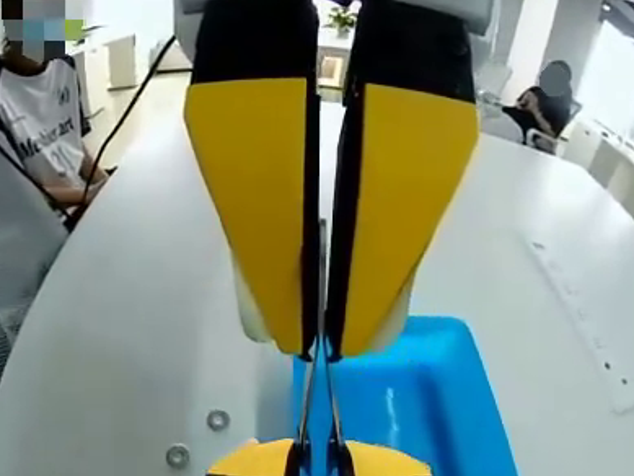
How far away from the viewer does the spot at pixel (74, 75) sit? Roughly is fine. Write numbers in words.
Sixty-seven centimetres
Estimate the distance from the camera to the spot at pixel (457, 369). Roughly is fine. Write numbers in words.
Twenty-one centimetres
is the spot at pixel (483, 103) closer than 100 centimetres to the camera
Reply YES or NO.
NO
